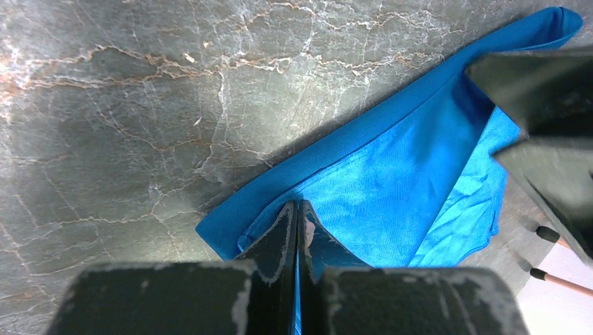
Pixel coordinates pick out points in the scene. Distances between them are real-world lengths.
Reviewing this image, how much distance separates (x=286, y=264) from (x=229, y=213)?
0.060 meters

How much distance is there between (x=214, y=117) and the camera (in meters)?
0.110

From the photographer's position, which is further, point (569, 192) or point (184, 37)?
point (569, 192)

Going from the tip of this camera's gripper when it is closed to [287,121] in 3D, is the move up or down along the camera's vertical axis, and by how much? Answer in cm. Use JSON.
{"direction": "up", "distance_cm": 3.8}

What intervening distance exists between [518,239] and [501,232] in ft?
0.311

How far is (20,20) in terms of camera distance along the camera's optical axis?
2.87 inches

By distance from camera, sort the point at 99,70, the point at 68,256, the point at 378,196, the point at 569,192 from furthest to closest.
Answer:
the point at 378,196
the point at 569,192
the point at 68,256
the point at 99,70

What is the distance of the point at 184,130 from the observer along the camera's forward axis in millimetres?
107

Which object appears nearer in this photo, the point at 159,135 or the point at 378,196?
the point at 159,135

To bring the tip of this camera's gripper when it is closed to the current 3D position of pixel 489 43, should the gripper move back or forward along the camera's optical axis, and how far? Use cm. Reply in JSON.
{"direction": "forward", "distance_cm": 2.2}

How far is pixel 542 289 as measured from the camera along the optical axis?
663 mm

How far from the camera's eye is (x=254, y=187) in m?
0.131

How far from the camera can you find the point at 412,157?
6.96 inches

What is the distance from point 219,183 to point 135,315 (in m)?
0.096

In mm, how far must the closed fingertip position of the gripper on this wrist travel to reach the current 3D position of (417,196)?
90

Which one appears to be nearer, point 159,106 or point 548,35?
point 159,106

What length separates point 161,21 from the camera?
88 millimetres

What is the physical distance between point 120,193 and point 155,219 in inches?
0.68

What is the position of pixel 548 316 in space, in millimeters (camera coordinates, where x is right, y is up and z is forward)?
(542, -325, 656)

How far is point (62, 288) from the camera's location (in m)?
0.110

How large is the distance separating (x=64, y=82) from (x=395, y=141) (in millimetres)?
140

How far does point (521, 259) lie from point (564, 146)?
1.677 feet

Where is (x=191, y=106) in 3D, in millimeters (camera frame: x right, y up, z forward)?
(-38, 21, 104)

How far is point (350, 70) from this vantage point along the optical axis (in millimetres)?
132

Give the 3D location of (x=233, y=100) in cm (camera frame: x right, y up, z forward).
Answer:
(-2.5, 2.5, 11.1)

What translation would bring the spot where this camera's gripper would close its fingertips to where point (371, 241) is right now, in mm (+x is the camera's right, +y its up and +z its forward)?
(47, -28, 44)

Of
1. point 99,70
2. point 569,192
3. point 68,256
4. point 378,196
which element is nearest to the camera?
point 99,70
